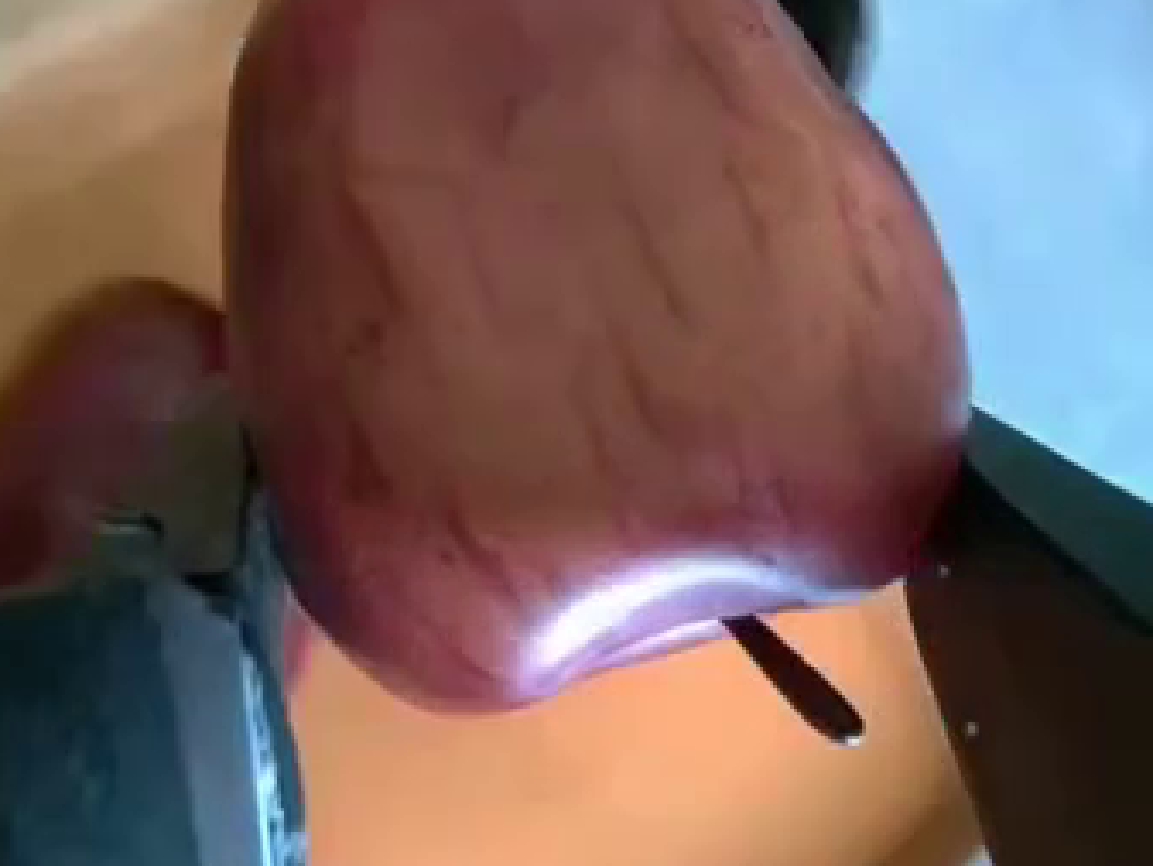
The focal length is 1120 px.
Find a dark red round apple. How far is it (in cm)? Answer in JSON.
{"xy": [593, 272], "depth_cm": 7.8}
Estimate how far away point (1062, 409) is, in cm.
137.8
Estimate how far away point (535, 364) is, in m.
0.08
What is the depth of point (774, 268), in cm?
7.8
